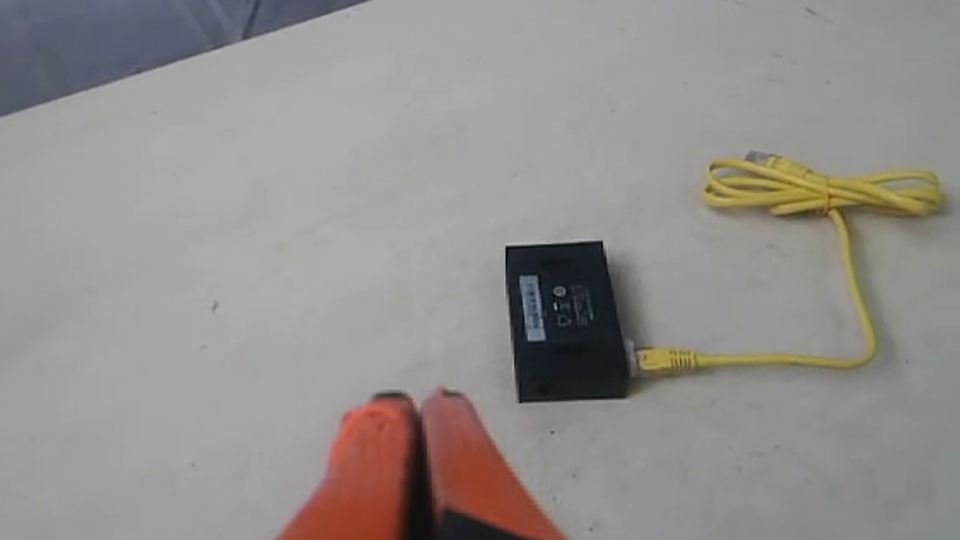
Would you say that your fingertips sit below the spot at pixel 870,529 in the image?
No.

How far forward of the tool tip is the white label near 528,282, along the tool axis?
Approximately 0.301 meters.

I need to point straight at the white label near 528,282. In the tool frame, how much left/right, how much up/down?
Shift 0.060 meters to the right and 0.109 meters down.

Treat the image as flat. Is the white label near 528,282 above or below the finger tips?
The white label near 528,282 appears above the finger tips in the image.

